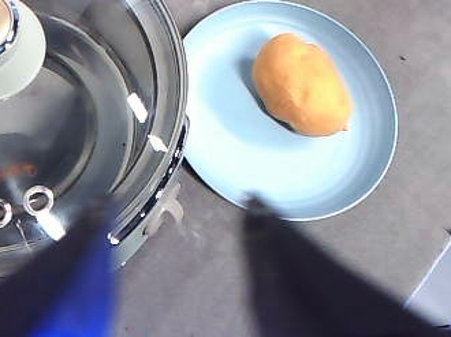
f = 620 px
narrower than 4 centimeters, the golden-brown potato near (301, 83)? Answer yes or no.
no

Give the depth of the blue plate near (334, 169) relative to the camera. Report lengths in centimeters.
approx. 52.5 centimeters

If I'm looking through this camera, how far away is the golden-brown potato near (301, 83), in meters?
approx. 0.499 meters

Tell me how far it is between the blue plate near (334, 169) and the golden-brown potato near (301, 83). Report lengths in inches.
approx. 3.3 inches

